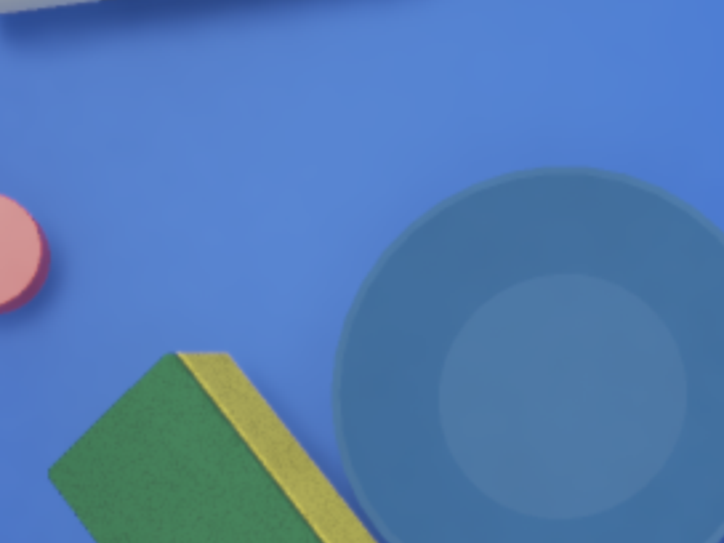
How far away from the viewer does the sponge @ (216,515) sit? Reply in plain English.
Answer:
As far as I can tell, the sponge @ (216,515) is 0.685m from the camera.
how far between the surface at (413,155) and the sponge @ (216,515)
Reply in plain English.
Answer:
The estimated distance from the sponge @ (216,515) to the surface at (413,155) is 0.155m.
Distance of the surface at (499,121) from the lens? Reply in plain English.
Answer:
The estimated depth of the surface at (499,121) from the camera is 0.762m.
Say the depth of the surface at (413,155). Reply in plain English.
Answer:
In this image, the depth of the surface at (413,155) is roughly 0.761m.
